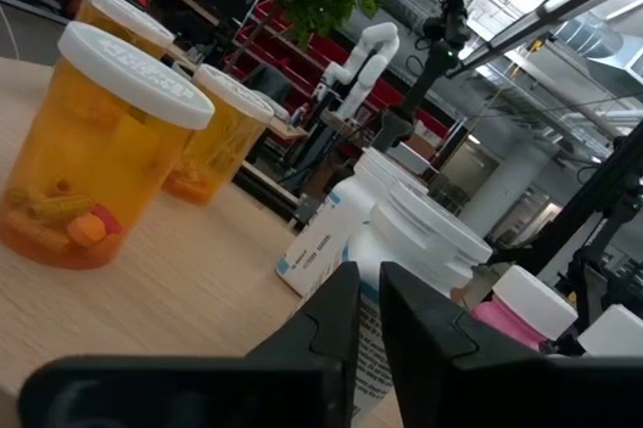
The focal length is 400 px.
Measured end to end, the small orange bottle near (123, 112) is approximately 7.2 cm.
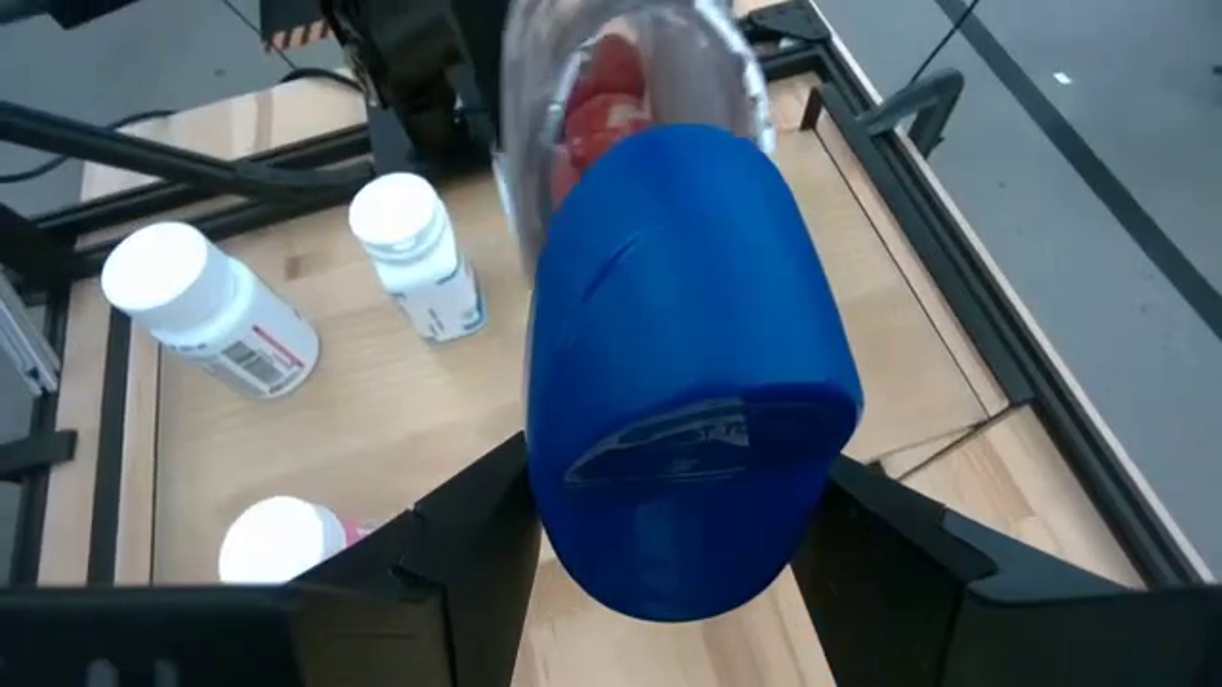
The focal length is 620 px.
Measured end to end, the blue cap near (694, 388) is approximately 6.9 cm.
